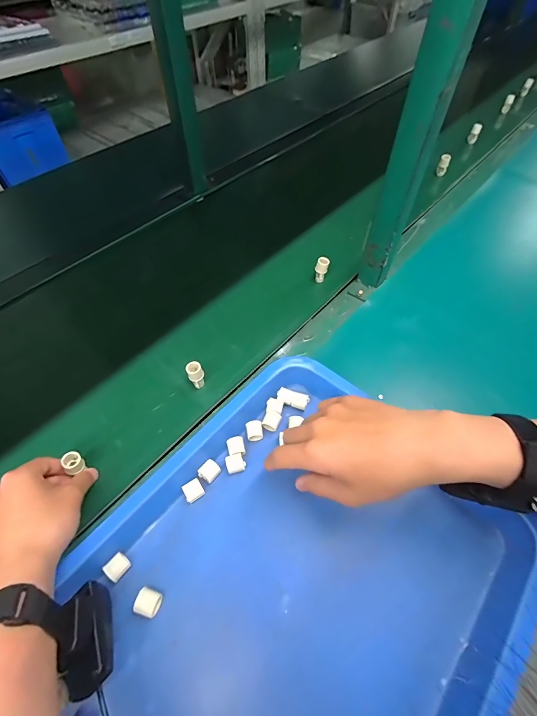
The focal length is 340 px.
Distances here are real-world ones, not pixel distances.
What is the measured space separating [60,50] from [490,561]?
2518 mm

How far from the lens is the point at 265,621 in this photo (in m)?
0.338

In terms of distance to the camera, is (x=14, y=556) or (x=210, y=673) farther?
(x=210, y=673)

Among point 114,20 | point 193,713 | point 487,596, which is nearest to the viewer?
point 193,713

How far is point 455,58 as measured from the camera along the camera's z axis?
13.17 inches

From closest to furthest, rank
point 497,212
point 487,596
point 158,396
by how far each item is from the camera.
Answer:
point 487,596 → point 158,396 → point 497,212

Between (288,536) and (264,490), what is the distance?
0.054 metres

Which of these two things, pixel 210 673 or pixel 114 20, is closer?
pixel 210 673

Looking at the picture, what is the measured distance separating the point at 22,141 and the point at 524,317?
7.378ft

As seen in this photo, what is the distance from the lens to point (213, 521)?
369mm

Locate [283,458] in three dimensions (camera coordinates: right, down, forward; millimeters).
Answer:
(13, 90, 304)

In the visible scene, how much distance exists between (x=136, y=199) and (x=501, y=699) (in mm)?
1312

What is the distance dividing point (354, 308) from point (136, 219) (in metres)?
0.913

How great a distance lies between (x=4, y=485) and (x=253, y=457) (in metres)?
0.240

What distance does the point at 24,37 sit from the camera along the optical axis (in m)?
1.538

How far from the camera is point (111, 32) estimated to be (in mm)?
1799

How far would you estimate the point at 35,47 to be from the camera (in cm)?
161.7

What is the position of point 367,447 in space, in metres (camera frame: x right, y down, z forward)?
(0.078, 0.071, 0.269)

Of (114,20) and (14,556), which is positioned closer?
(14,556)

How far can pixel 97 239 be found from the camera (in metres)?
1.092

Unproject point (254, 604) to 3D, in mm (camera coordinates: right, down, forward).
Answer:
(-14, 249, 344)

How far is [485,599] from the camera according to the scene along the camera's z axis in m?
0.323

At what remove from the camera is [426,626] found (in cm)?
31.8
